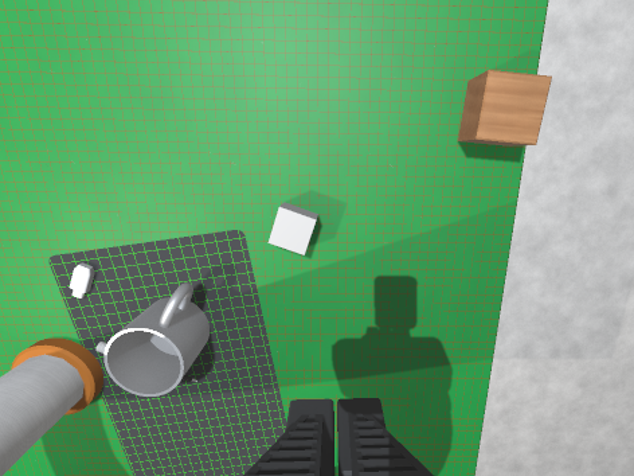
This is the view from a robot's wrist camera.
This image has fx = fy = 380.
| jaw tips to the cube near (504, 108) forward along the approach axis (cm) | 26.4 |
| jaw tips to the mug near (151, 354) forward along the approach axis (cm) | 29.3 |
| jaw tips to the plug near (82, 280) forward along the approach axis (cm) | 30.4 |
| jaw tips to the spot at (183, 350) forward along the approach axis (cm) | 24.2 |
